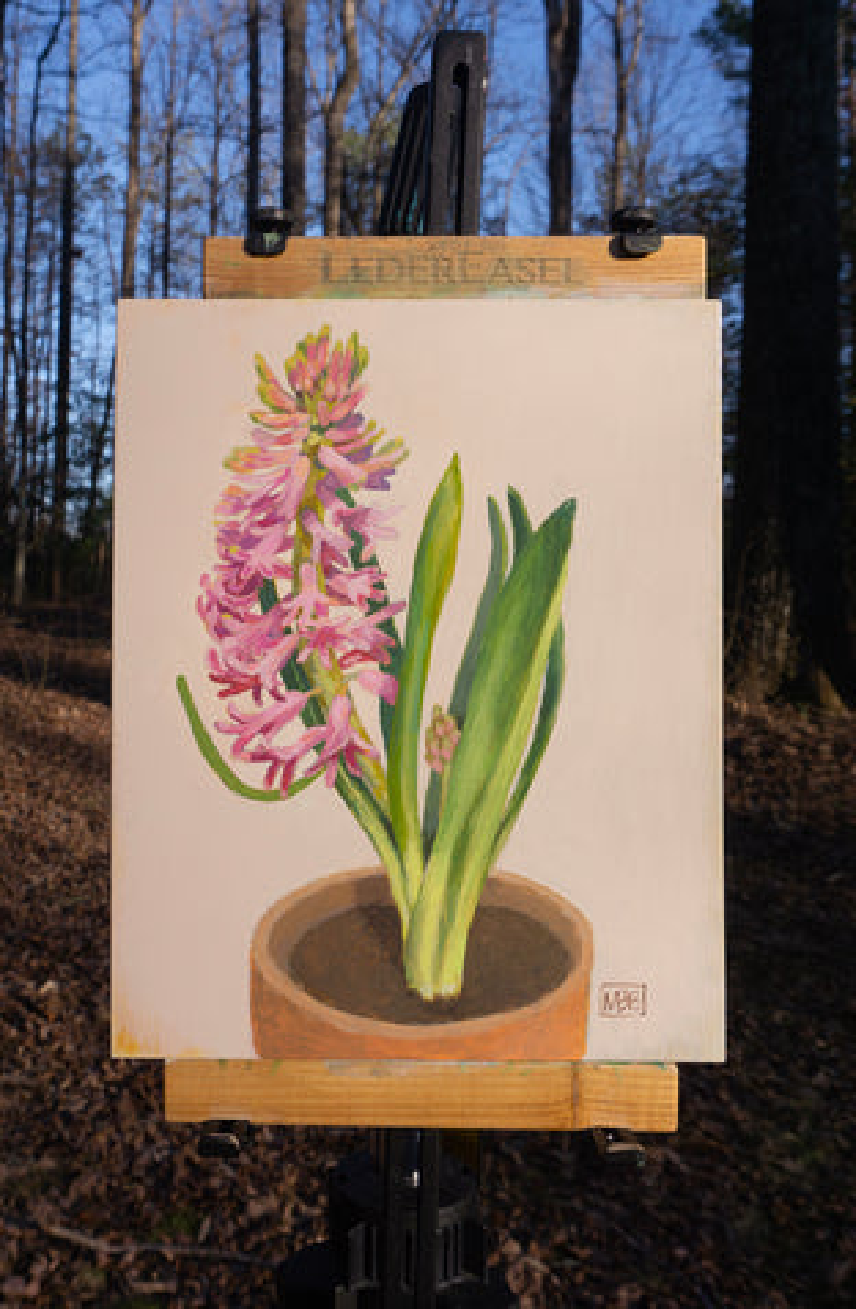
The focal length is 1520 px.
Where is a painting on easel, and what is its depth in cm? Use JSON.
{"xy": [415, 681], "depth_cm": 67.6}
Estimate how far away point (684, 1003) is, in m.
0.67
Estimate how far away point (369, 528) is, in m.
0.68
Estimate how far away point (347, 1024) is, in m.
0.67
